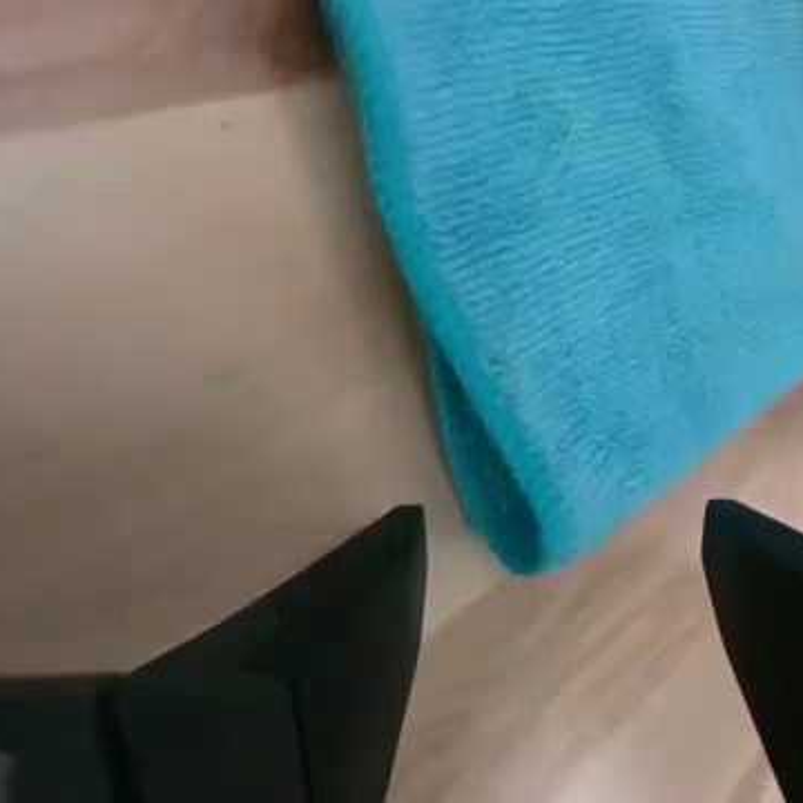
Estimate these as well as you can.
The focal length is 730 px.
Prompt: What would it take, sideways and vertically, for the arm to point at the blue towel at x=679, y=181?
A. 28 mm right and 49 mm up B. 28 mm left and 49 mm down C. 28 mm right and 49 mm down D. 28 mm left and 49 mm up
Response: A

Prompt: Given the gripper's current pointing direction, how far ahead of the fingertips is the blue towel at x=679, y=181?
A. 33 mm B. 60 mm
Response: B

